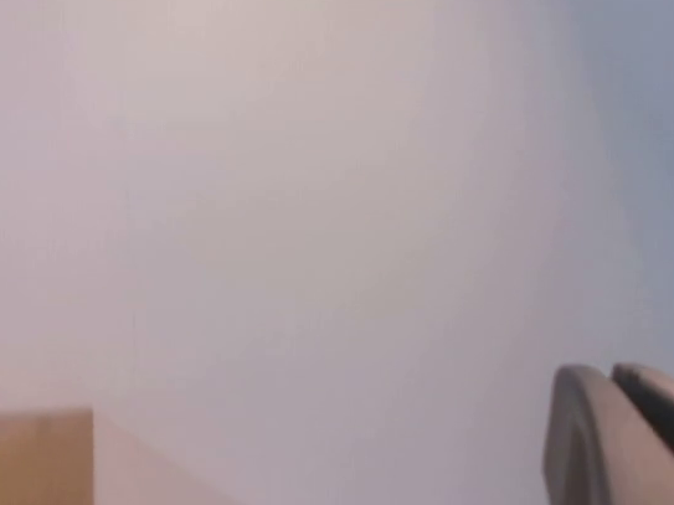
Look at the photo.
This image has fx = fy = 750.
The camera is separated from point (500, 423) by 66.7 centimetres.
The camera is separated from point (303, 209) by 64.3 centimetres.
The camera is separated from point (639, 294) by 68.5 centimetres.
The camera is separated from point (332, 215) by 64.6 centimetres.
The camera is separated from point (472, 427) by 66.3 centimetres.
